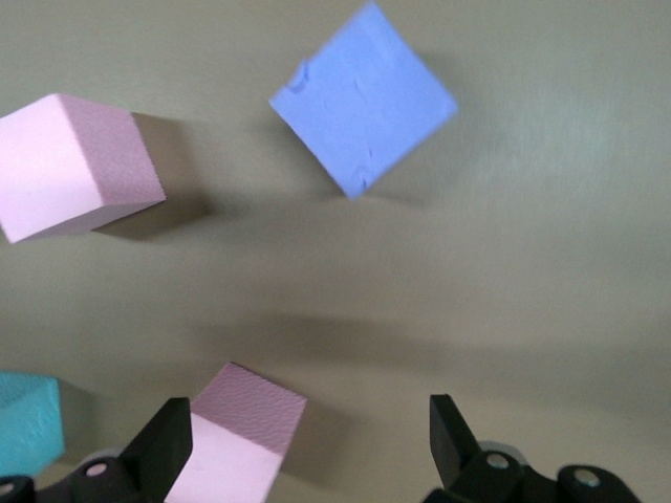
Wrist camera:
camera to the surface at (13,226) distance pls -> 21.4 cm or so.
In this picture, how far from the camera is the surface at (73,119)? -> Maybe 20.4 cm.
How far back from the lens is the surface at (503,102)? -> It's about 22.4 cm away.
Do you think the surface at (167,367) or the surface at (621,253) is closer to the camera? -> That would be the surface at (621,253).
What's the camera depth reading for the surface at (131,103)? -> It's about 25.4 cm away.
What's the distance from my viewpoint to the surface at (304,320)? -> Its depth is about 26.3 cm.
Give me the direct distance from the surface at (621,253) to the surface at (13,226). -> Somewhere around 33.5 cm.
